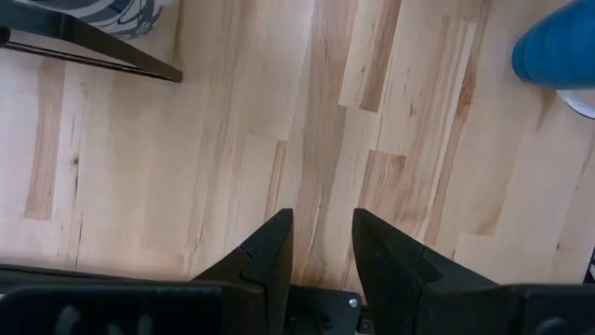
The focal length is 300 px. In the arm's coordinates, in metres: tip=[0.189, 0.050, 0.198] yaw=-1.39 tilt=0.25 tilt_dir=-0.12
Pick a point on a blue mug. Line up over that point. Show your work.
Blue mug: at (554, 49)
Where the gripper would land: (294, 167)
Error right in the image ≈ 0.234 m
Error up in the image ≈ 0.112 m
Image right, in the arm's axes = (cos(yaw), sin(yaw)) = (cos(-1.39), sin(-1.39)) = (0.180, -0.984)
Image up, in the arm's axes = (-sin(yaw), cos(yaw)) = (0.984, 0.180)
Move = error right × image right + error up × image up = 0.234 × (0.180, -0.984) + 0.112 × (0.984, 0.180) = (0.152, -0.210) m
Target = tip + move = (0.189, 0.050) + (0.152, -0.210) = (0.341, -0.160) m
Length of the move = √(0.152² + (-0.210)²) = 0.259 m
Lined up already (within 0.02 m)? 0.259 ≥ 0.02, so no
